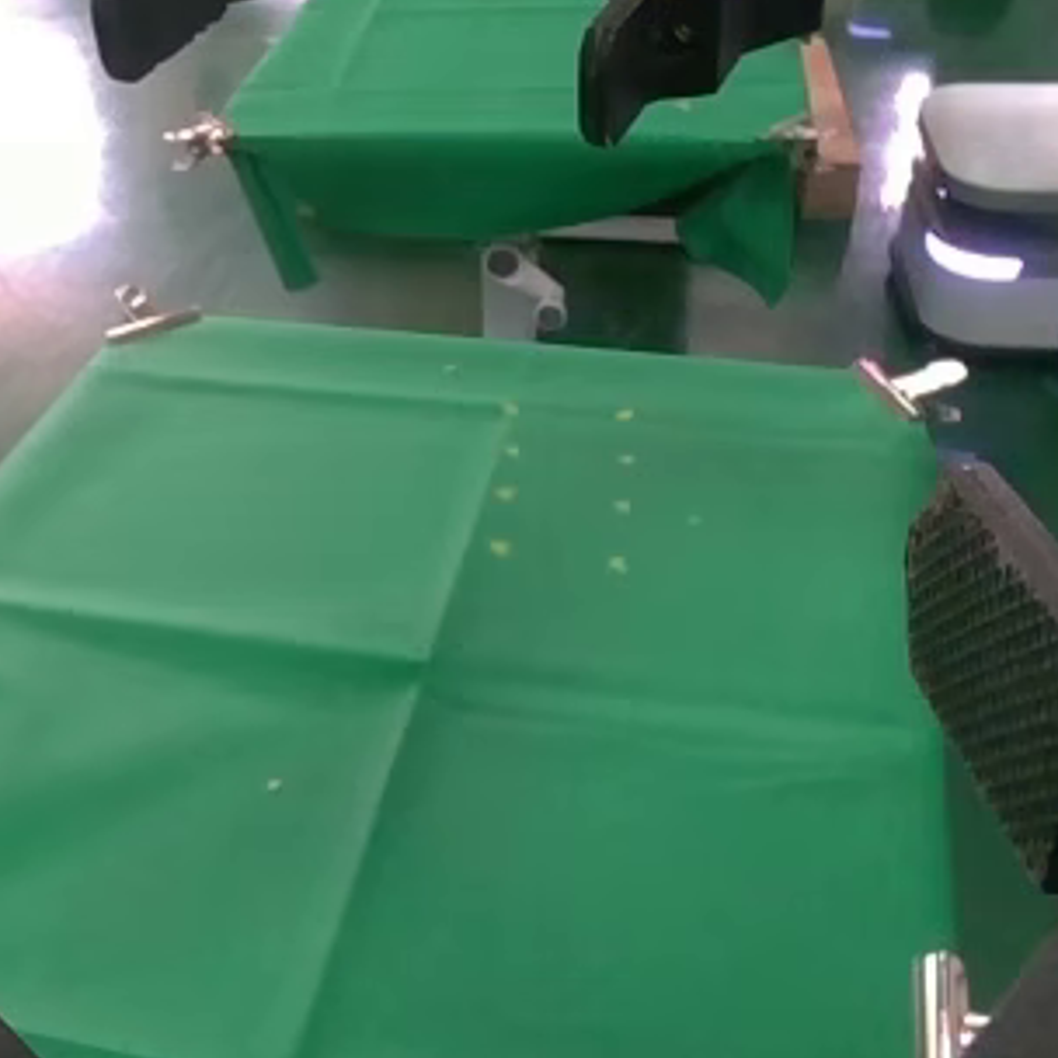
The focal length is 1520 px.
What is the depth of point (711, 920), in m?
0.66
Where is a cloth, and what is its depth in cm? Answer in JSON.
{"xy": [412, 99], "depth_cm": 144.2}
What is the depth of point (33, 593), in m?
0.83
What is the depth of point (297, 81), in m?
1.50
